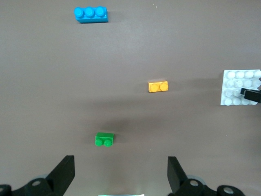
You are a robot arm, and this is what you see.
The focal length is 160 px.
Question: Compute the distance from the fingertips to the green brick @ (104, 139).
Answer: Roughly 0.421 meters.

